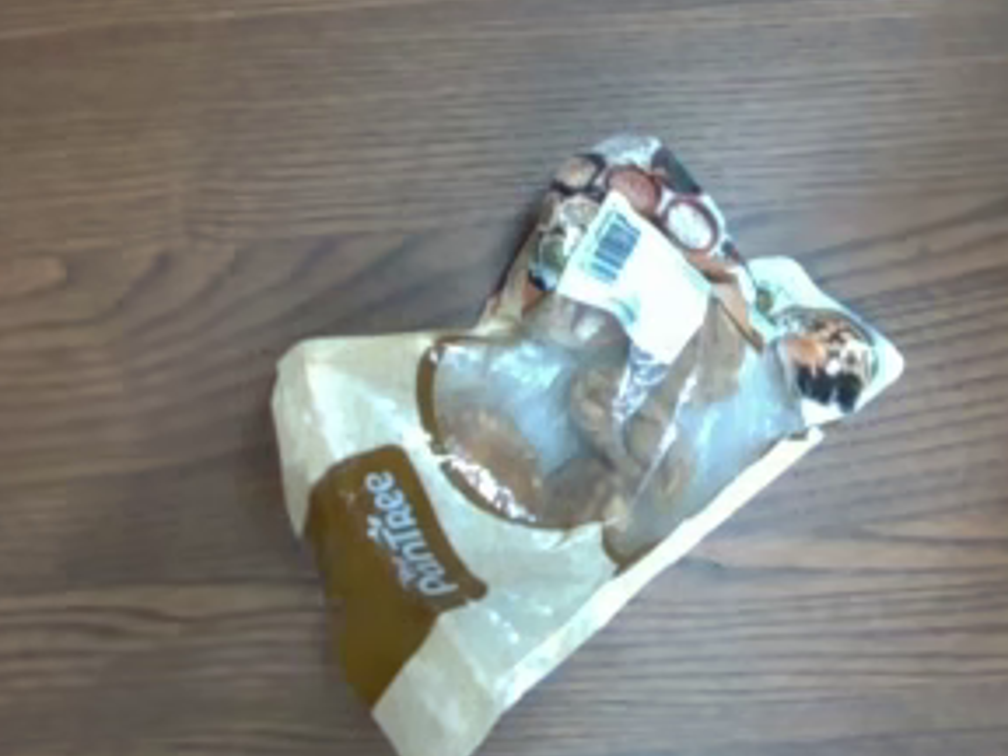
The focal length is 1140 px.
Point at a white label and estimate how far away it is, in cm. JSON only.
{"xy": [628, 271], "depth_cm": 37.8}
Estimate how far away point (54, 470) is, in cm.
41.7
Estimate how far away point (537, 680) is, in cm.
40.7
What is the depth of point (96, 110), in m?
0.437
